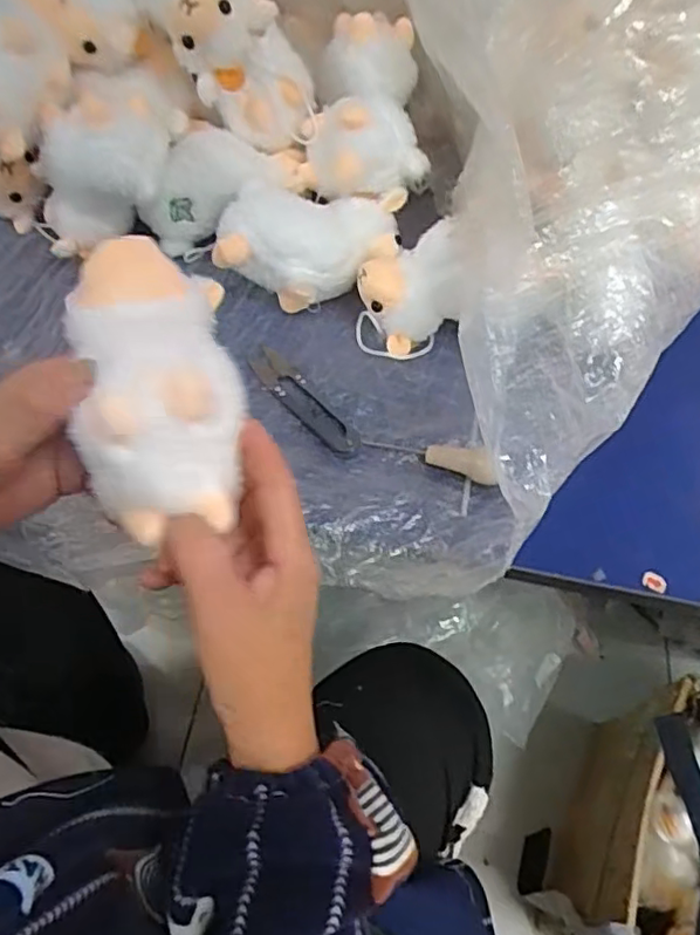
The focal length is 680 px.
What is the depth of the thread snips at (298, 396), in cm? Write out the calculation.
Opposite edges: (256, 353), (354, 456)
Physical size ~ 9.0 cm
Size in the image = sqrt((354 - 256)**2 + (456 - 353)**2) = 142 px
Distance from the camera = focal length * physical size / size in the image = 680 * 9.0 / 142 = 43.1 cm
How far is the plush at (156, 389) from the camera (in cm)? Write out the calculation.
Opposite edges: (142, 235), (158, 546)
Physical size ~ 12.9 cm
Size in the image = sqrt((158 - 142)**2 + (546 - 235)**2) = 311 px
Distance from the camera = focal length * physical size / size in the image = 680 * 12.9 / 311 = 28.2 cm
